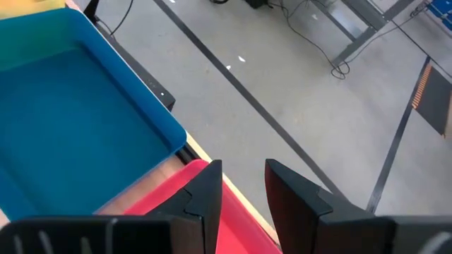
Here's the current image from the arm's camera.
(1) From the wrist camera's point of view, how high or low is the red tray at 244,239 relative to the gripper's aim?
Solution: Down by 19.9 centimeters
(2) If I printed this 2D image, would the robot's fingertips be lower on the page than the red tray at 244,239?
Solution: No
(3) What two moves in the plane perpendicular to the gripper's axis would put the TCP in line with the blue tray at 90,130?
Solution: Left by 19.7 centimeters / down by 5.8 centimeters
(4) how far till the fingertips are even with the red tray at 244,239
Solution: 14.5 centimeters
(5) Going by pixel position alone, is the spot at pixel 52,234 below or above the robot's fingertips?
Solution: Below
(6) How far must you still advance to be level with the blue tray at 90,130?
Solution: 19.6 centimeters
